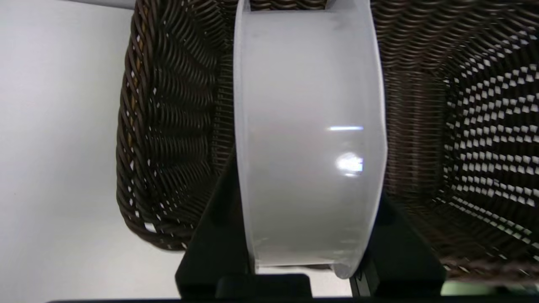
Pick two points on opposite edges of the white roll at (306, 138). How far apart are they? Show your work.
Actual size ~ 3.9 cm
Edges: (235, 139), (386, 138)
Size in pixels = sqrt((386 - 235)**2 + (139 - 138)**2) = 151 px
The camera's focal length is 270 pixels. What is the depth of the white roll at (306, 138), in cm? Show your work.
Distance from the camera = focal length * actual size / size in pixels = 270 * 3.9 / 151 = 7.0 cm
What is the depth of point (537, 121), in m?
0.193
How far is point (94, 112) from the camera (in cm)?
27.1
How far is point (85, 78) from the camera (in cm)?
27.3
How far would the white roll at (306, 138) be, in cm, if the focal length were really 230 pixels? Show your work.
Distance from the camera = focal length * actual size / size in pixels = 230 * 3.9 / 151 = 5.9 cm
